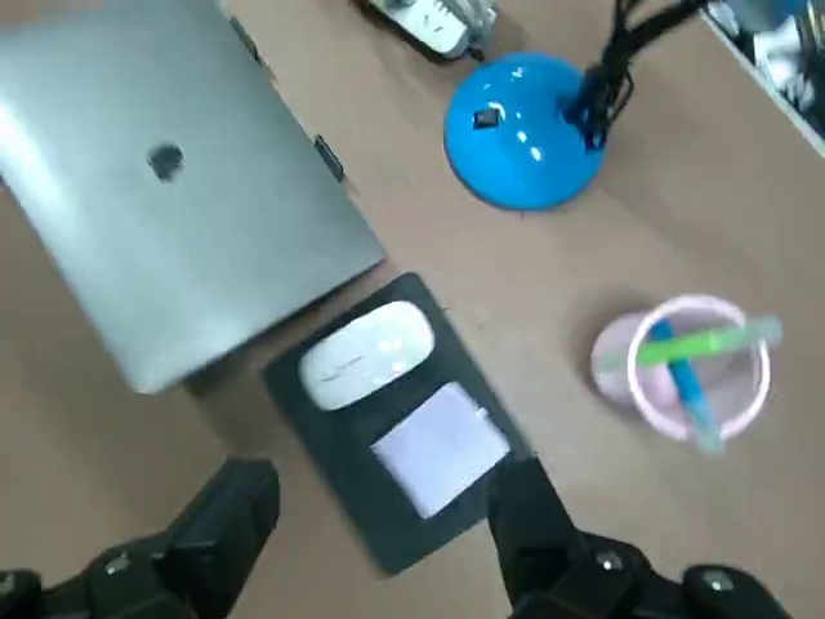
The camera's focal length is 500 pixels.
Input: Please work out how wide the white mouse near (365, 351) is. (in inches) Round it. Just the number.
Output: 2
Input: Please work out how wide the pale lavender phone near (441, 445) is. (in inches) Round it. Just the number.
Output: 4
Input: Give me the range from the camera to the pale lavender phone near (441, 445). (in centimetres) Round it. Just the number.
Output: 40
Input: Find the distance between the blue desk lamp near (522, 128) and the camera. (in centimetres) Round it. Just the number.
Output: 42
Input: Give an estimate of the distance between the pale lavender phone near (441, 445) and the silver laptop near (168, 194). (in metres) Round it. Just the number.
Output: 0.29
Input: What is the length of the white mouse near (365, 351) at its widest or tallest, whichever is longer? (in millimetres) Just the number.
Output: 112
